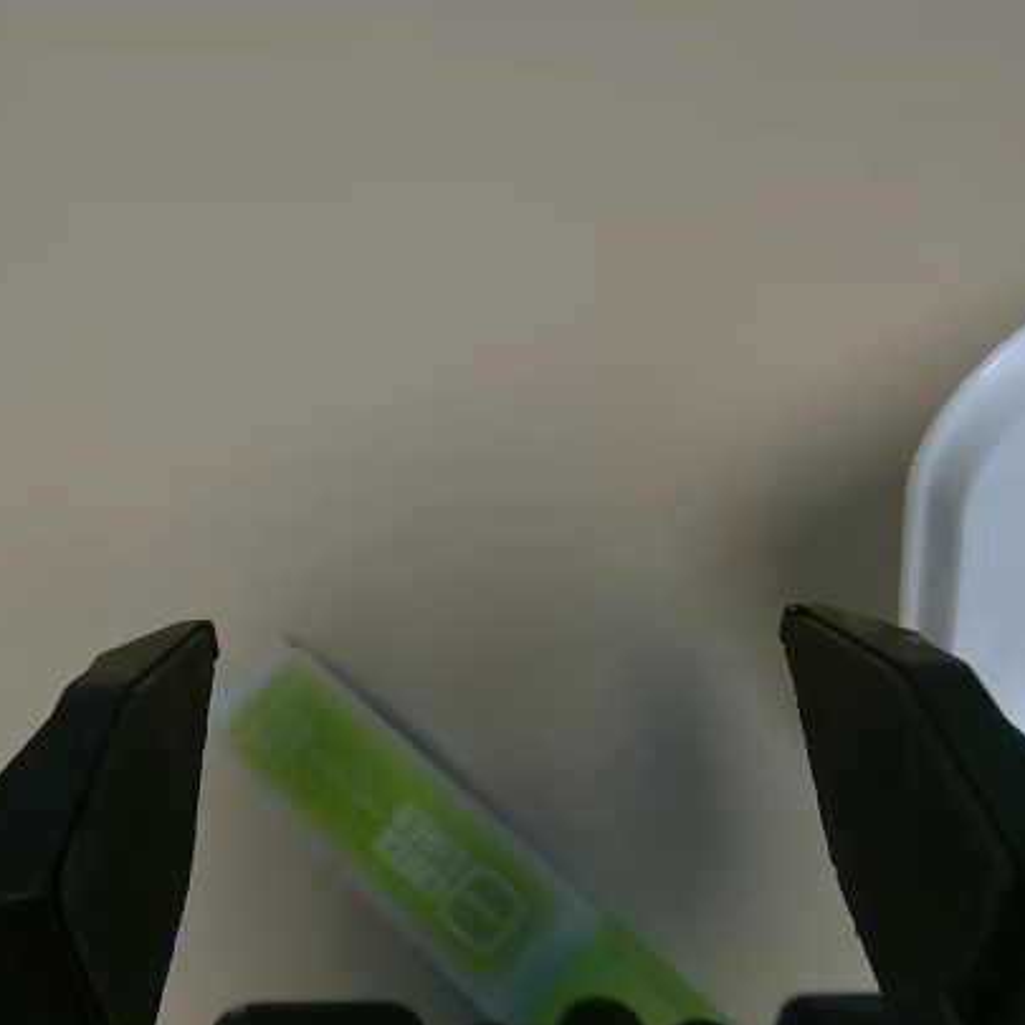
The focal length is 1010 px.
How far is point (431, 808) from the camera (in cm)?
17.7
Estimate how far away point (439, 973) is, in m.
0.17
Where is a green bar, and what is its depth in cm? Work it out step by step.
Location: (434, 846)
Edges: (408, 934), (504, 824)
Apparent size = √((504 - 408)² + (934 - 824)²) = 146 px
Real size ≈ 2.5 cm
Distance from the camera = focal length × real size / apparent size = 1010 × 2.5 / 146 = 17.3 cm
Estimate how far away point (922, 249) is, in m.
0.21
